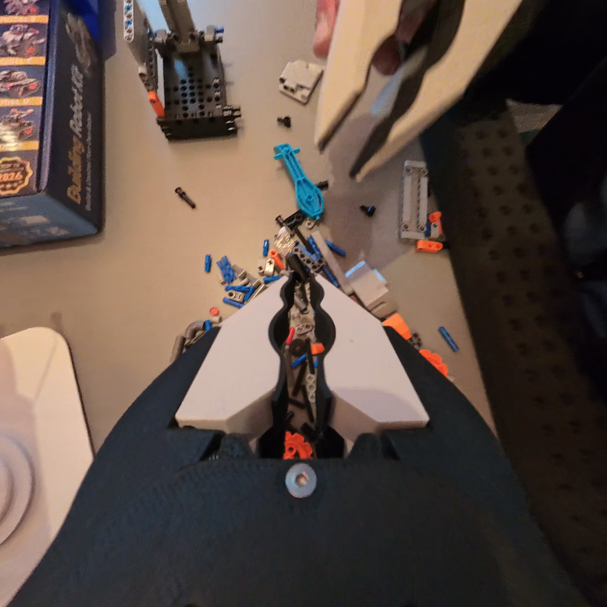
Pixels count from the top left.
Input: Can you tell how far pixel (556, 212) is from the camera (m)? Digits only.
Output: 0.249
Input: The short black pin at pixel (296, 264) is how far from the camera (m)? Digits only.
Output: 0.150
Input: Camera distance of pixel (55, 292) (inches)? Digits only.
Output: 9.2
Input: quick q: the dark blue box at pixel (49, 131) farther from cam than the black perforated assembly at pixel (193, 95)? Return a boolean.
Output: false
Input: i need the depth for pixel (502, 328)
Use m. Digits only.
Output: 0.221
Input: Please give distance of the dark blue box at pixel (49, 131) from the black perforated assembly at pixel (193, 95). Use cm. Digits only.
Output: 13.0
